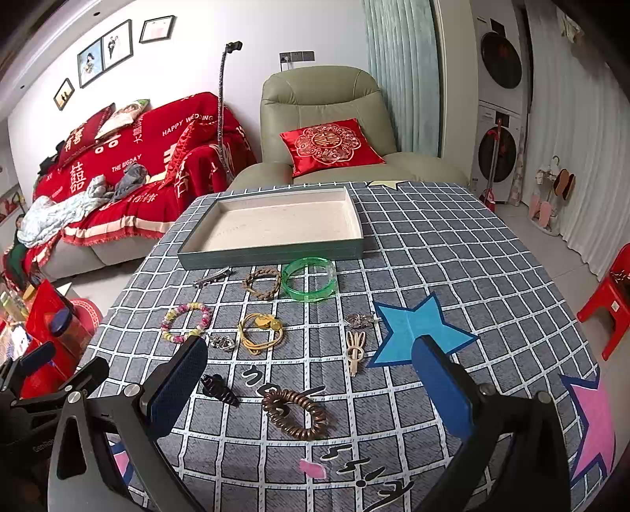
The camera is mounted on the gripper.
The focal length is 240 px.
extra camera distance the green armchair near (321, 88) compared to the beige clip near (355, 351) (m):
0.884
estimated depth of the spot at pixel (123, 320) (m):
0.290
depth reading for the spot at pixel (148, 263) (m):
0.392
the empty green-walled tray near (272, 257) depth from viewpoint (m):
0.348
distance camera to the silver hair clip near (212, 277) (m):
0.342
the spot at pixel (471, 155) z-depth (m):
1.105
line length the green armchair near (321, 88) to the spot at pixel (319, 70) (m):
0.142
